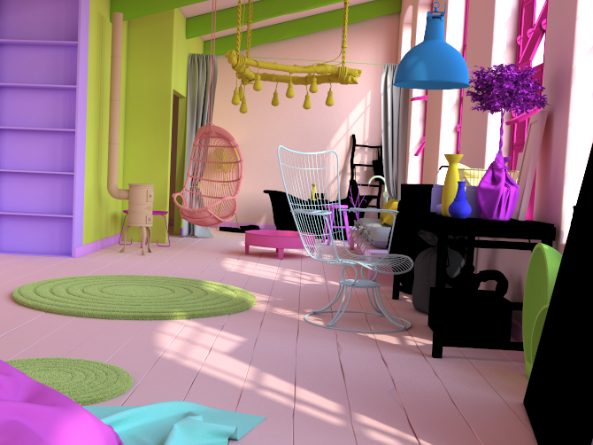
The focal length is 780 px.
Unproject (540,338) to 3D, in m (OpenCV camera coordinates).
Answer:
(1.14, 0.54, 3.77)

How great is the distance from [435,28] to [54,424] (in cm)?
409

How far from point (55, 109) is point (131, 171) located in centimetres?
211

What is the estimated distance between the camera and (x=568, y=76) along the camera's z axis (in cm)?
463

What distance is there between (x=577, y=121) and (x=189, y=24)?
795 centimetres

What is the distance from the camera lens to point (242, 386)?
12.4ft

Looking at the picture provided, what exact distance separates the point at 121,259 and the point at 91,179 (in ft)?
3.61

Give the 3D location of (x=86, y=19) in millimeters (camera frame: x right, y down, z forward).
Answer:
(-2314, -2238, 8521)

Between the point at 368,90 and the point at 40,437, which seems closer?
the point at 40,437

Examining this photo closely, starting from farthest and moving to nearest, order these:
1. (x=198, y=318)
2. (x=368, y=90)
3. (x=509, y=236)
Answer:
(x=368, y=90) > (x=198, y=318) > (x=509, y=236)

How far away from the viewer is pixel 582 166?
4624mm

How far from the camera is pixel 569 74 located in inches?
182

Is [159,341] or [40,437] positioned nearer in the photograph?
[40,437]

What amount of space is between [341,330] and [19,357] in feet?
7.06

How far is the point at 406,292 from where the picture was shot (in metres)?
7.15

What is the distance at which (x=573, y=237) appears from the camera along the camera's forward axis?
12.0 feet

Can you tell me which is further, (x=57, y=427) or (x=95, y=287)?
(x=95, y=287)

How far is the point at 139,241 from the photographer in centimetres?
1067

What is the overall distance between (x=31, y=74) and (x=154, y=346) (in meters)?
5.16

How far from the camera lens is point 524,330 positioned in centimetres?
444

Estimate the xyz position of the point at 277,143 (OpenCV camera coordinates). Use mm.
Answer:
(-339, -1391, 13809)

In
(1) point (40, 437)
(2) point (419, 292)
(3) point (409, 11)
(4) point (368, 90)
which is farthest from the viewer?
(4) point (368, 90)

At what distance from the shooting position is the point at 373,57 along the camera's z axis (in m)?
13.7
